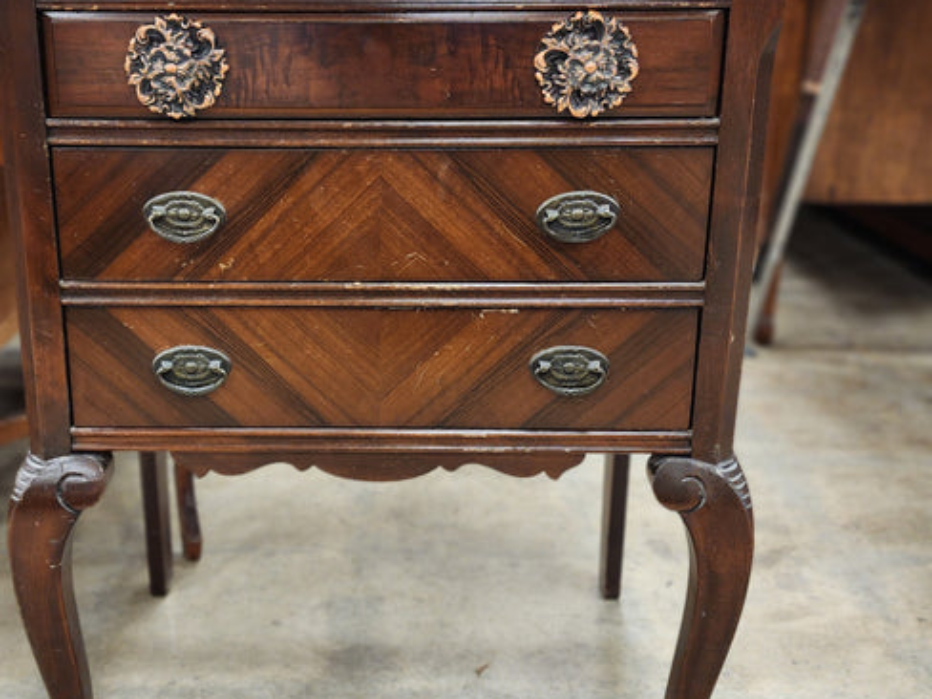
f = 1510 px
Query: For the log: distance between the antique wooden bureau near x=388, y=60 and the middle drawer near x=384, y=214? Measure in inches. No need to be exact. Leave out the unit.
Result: 5
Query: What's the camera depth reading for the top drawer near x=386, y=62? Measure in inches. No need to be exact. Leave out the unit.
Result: 44
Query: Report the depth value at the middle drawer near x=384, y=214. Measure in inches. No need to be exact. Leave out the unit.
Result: 45
